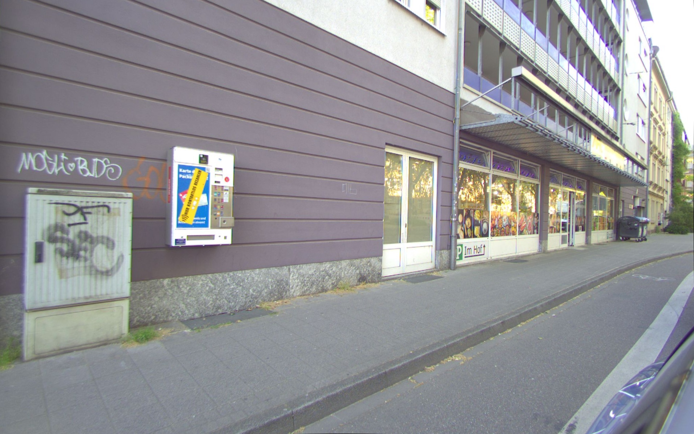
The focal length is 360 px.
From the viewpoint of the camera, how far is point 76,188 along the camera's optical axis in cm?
314

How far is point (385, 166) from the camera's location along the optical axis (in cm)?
653

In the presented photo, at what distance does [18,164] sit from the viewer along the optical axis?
3148mm

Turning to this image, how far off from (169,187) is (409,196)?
4686 millimetres

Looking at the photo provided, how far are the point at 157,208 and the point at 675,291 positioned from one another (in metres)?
9.60

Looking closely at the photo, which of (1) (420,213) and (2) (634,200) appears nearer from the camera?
(1) (420,213)

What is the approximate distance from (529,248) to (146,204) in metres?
11.6

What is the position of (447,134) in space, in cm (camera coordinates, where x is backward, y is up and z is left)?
(-801, 169, -235)

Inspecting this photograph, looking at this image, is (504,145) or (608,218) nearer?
(504,145)

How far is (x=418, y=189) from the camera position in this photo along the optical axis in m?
7.59

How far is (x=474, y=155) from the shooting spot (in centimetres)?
1044

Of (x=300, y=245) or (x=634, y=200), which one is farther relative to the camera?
(x=634, y=200)

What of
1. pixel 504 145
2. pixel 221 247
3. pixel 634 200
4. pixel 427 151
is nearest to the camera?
pixel 221 247

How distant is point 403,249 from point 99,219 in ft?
17.1

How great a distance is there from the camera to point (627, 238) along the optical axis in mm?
20865

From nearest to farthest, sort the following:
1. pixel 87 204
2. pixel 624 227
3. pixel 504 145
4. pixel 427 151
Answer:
pixel 87 204, pixel 427 151, pixel 504 145, pixel 624 227

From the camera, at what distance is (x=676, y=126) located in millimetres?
43988

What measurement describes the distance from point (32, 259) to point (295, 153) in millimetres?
3139

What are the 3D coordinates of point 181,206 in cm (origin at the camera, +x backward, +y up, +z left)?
(-383, 7, 172)

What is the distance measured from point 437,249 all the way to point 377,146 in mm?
2921

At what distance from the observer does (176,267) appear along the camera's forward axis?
406 cm

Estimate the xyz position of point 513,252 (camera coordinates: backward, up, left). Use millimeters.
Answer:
(-10918, -1170, -5209)

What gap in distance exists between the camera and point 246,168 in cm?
465
